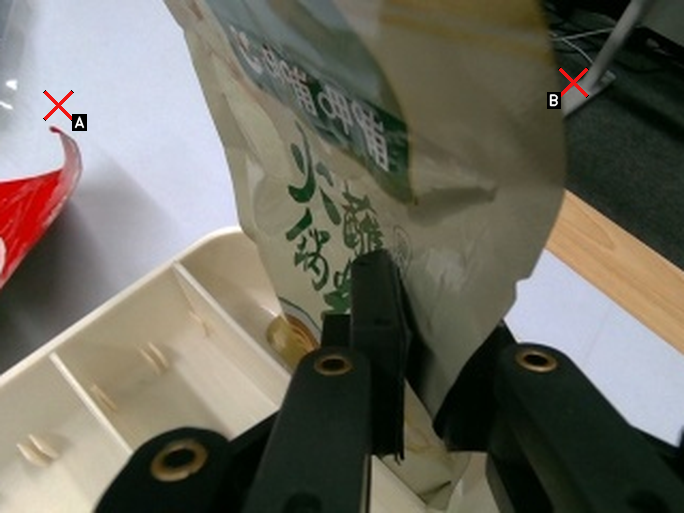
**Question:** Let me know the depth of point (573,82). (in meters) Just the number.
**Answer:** 1.489

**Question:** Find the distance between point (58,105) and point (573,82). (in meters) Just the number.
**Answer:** 1.597

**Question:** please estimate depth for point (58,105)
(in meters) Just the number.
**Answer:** 0.292

